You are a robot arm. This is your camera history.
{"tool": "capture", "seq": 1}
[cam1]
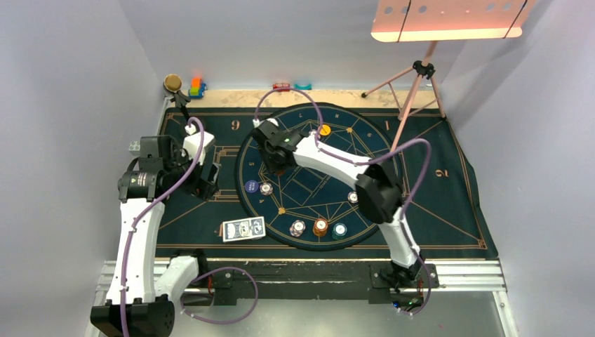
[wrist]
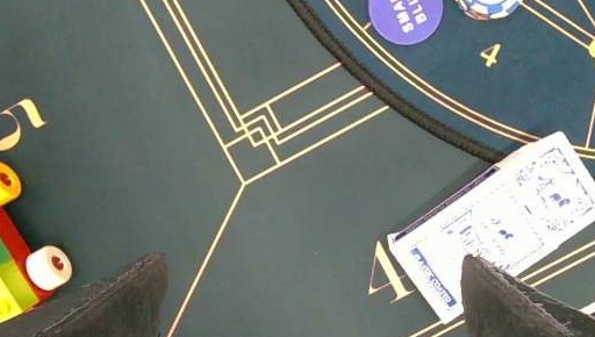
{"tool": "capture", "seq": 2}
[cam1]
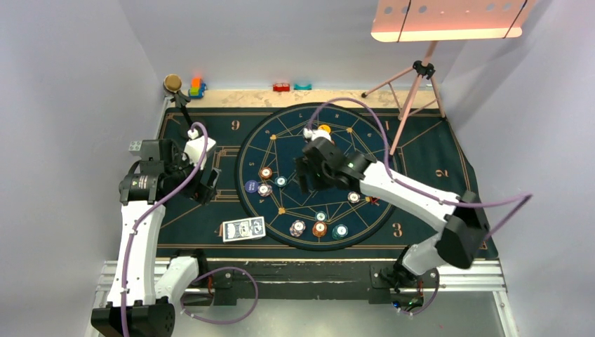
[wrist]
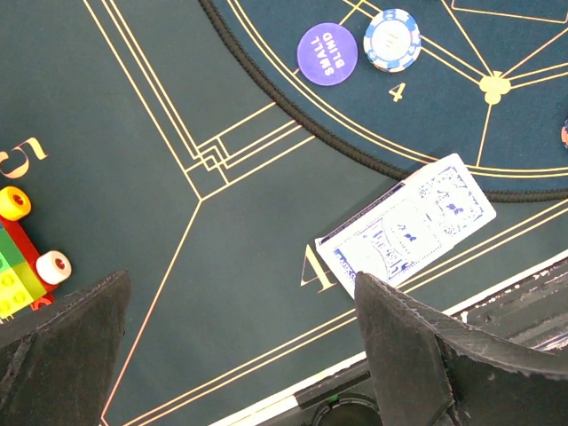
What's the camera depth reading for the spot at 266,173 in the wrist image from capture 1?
It's about 0.340 meters away.
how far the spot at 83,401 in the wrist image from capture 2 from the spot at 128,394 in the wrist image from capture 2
Close to 0.290 meters.
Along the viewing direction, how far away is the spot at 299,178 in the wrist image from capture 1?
Its depth is about 0.338 meters.
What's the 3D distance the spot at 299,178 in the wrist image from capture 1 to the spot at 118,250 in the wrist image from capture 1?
Roughly 0.134 meters in a straight line.
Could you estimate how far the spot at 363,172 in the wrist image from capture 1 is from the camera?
Maybe 0.334 meters.
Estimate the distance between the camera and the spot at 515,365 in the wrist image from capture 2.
It's roughly 0.064 meters from the lens.
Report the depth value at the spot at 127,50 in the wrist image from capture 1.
About 0.338 meters.
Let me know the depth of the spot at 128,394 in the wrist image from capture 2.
0.351 meters or so.
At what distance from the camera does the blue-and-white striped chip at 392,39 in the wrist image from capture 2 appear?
Estimated at 0.288 meters.
